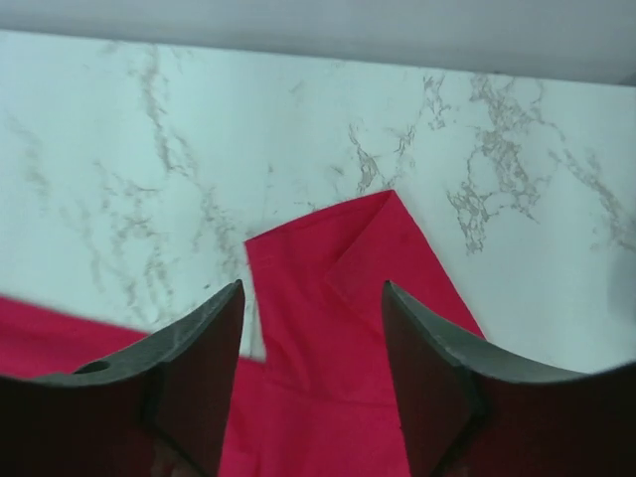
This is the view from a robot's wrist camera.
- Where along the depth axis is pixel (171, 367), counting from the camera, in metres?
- About 0.076 metres from the camera.
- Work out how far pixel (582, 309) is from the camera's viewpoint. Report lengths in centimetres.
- I'd estimate 26.9 centimetres.
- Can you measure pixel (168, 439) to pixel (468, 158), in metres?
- 0.271 metres
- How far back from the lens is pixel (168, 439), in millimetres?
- 74 millimetres, roughly.
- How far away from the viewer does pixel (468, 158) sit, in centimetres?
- Maybe 28.5 centimetres.
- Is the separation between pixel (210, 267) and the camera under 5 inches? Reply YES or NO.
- NO
